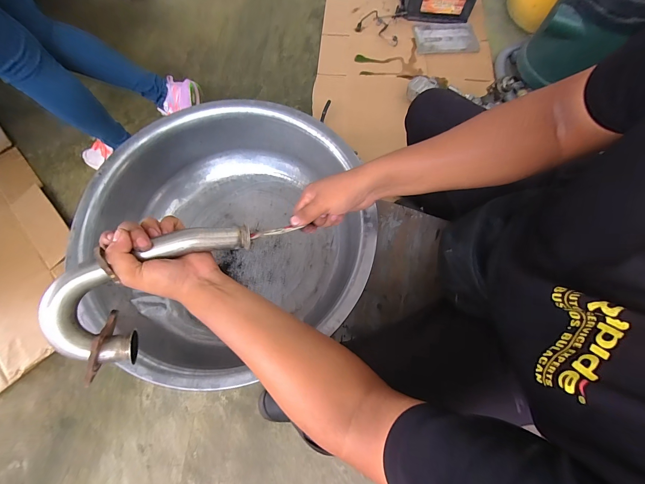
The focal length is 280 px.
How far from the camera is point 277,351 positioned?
306mm

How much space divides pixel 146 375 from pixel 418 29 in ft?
5.525

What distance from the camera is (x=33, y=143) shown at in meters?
1.140

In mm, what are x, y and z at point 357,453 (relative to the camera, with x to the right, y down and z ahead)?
(31, 189, 253)

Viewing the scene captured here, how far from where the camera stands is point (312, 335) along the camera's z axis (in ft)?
1.084

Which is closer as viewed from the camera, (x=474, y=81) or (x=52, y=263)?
(x=52, y=263)

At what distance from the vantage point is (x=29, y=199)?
1018 millimetres

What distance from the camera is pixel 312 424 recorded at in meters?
0.273

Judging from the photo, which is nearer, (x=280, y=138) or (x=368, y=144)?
(x=280, y=138)

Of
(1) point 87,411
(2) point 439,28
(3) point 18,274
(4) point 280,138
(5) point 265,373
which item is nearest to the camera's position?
(5) point 265,373

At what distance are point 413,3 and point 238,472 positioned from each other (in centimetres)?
193.8

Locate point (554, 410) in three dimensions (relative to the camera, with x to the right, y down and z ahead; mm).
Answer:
(159, 115, 194)

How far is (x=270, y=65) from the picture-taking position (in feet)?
4.207

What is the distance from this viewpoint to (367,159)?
106.8 cm

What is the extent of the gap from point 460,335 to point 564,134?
0.284m

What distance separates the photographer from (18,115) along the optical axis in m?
1.177

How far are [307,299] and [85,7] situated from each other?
6.191 feet

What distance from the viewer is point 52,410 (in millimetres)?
823

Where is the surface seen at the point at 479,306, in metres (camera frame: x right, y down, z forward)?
(0.238, 0.099, 0.431)

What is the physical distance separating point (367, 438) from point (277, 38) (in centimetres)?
164.4

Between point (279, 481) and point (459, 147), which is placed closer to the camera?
point (459, 147)

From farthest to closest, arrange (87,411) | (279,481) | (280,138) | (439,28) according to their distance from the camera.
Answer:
(439,28)
(87,411)
(279,481)
(280,138)

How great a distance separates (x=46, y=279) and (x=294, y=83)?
1.169 meters
